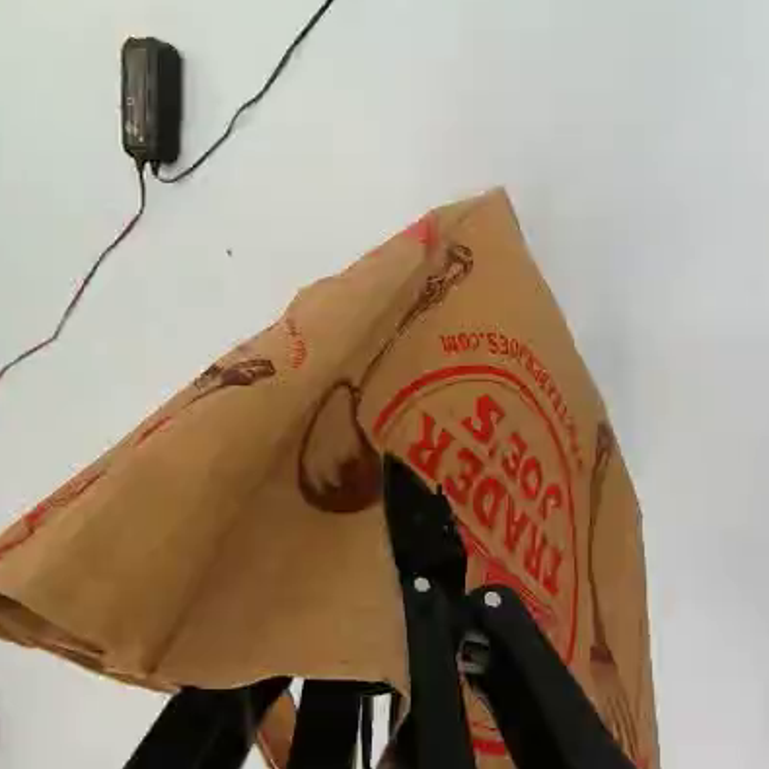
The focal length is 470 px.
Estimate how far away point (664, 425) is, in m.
0.56
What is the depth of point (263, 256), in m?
0.77
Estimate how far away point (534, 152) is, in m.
0.56
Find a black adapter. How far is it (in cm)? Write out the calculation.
Pixel: (150, 59)
Edge pixels: (121, 105), (182, 105)
Span in the image = 182 − 121 = 61 px
Real span ≈ 9.5 cm
Distance = focal length × real span ÷ span in the image = 470 × 9.5 ÷ 61 = 73.2 cm
